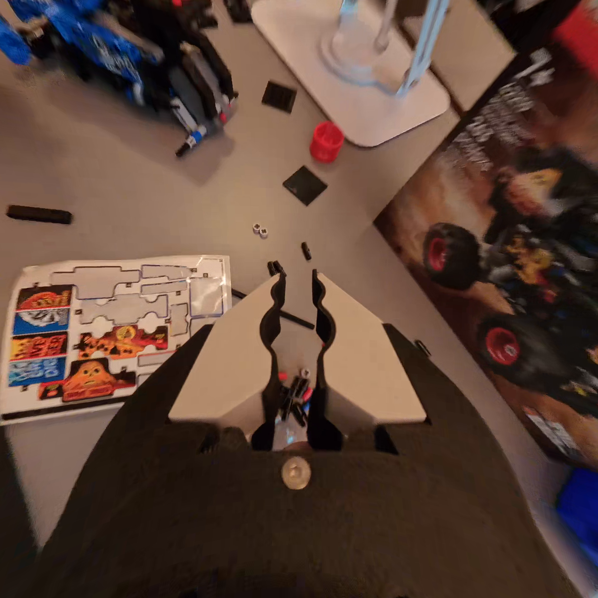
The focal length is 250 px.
Q1. Distance of the point at column 528, row 248 from the lens, in inches? Answer in a sentence.
A1. The estimated depth of the point at column 528, row 248 from the camera is 5.9 inches.

Q2. Distance of the point at column 225, row 1 from the lens, in inches? Answer in a sentence.
A2. The estimated depth of the point at column 225, row 1 from the camera is 11.3 inches.

Q3. Distance of the point at column 241, row 234 from the lens, in inches? Answer in a sentence.
A3. The estimated depth of the point at column 241, row 234 from the camera is 8.7 inches.

Q4. Distance of the point at column 230, row 12 from the lens, in inches? Answer in a sentence.
A4. The estimated depth of the point at column 230, row 12 from the camera is 11.1 inches.

Q5. Distance of the point at column 574, row 508 from the lens, in inches? Answer in a sentence.
A5. The estimated depth of the point at column 574, row 508 from the camera is 7.8 inches.

Q6. Distance of the point at column 242, row 244 from the lens, in inches? Answer in a sentence.
A6. The estimated depth of the point at column 242, row 244 from the camera is 8.7 inches.

Q7. So is the point at column 148, row 127 further from the camera than 5 inches, would you say?
A7. Yes.

Q8. If you stretched a string from the point at column 241, row 234 straight to the point at column 242, row 244, how long would it be, in inches? Answer in a sentence.
A8. Going straight from the point at column 241, row 234 to the point at column 242, row 244 covers 0.4 inches.

